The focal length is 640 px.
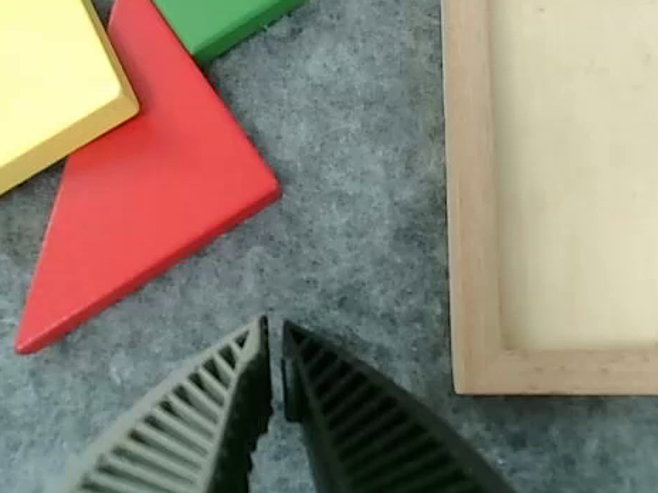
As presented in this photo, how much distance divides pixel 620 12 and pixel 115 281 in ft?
0.478

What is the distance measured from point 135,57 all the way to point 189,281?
5.5 centimetres

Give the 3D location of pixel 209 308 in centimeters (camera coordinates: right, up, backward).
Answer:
(-2.8, -1.4, -14.9)

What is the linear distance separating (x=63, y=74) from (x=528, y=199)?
0.363ft

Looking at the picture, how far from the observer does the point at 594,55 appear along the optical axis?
0.168 metres

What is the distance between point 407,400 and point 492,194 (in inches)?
2.64

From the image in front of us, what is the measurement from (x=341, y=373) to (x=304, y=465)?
0.110 feet

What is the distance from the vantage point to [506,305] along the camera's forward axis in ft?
0.497

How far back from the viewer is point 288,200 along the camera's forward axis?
0.511 feet

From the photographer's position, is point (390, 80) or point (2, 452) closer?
point (2, 452)

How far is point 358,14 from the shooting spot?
0.167 m

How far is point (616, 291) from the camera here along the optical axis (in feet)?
0.508

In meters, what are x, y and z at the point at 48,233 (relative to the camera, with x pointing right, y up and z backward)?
(-0.063, 0.003, -0.145)

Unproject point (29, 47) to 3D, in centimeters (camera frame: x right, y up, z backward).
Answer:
(-6.6, 4.4, -14.3)

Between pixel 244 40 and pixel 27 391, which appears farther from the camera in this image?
pixel 244 40

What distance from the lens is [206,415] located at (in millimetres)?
107

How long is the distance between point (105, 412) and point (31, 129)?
0.064 m

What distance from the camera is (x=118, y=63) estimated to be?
15.0 cm

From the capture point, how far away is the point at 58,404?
143mm

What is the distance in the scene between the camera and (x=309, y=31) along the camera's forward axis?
0.543 feet

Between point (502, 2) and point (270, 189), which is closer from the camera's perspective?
point (270, 189)
